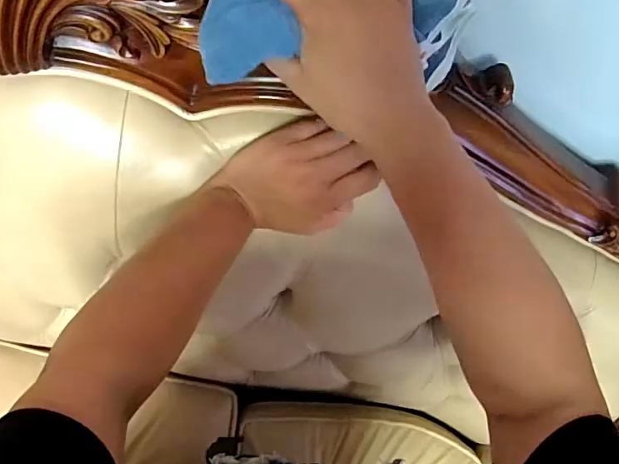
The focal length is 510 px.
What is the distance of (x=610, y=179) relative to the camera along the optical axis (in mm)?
591

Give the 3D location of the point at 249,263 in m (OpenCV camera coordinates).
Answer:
(-0.059, 0.031, 0.505)

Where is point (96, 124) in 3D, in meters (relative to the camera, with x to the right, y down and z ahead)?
(-0.193, -0.101, 0.436)

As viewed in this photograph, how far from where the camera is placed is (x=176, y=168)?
46.8cm

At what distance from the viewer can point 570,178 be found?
1.828 feet

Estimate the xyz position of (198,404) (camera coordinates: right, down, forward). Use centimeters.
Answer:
(-18.8, 30.5, 85.2)

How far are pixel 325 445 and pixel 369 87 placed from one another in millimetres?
764

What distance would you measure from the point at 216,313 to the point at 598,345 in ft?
1.769

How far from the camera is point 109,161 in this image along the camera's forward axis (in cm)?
44.6

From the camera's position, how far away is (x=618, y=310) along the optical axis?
0.634m

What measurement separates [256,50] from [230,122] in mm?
162

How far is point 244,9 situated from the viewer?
0.311 metres

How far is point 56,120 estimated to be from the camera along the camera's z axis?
1.410 feet

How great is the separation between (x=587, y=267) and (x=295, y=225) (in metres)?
0.433

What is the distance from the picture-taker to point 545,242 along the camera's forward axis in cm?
59.8

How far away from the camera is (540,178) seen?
0.546 meters
